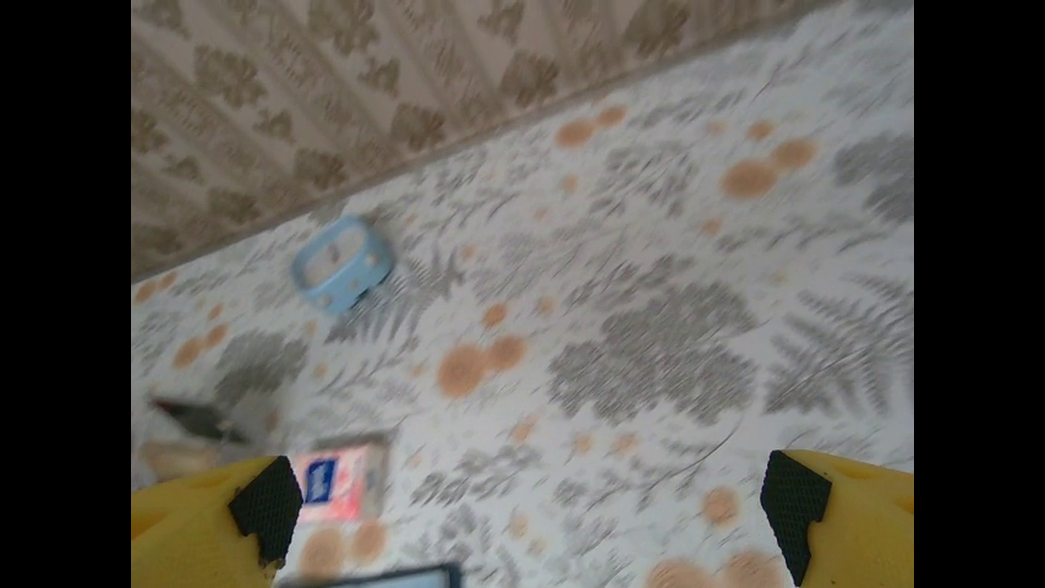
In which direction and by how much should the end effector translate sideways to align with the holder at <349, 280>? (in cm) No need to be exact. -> Left 16 cm
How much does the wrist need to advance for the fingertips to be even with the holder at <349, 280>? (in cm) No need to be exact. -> 34 cm
